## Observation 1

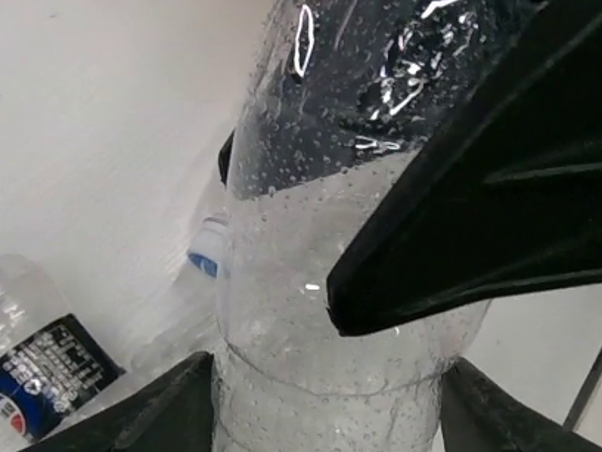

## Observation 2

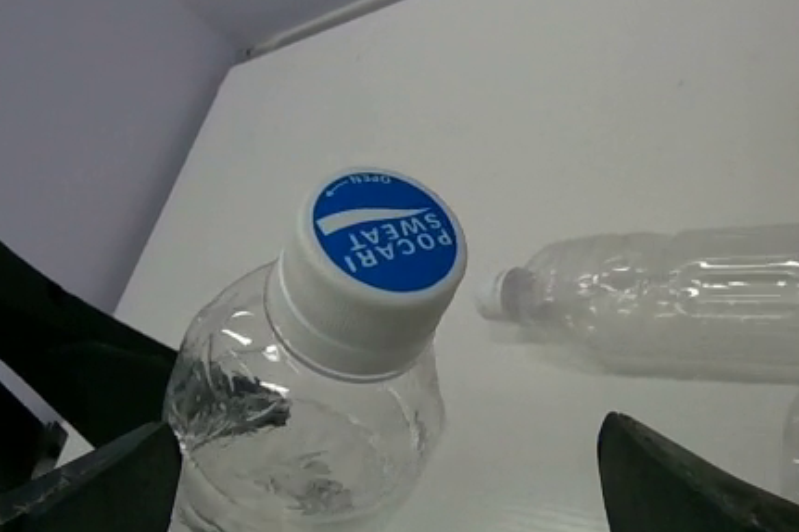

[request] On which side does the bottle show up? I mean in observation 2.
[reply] right
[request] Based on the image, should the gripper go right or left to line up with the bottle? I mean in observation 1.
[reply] left
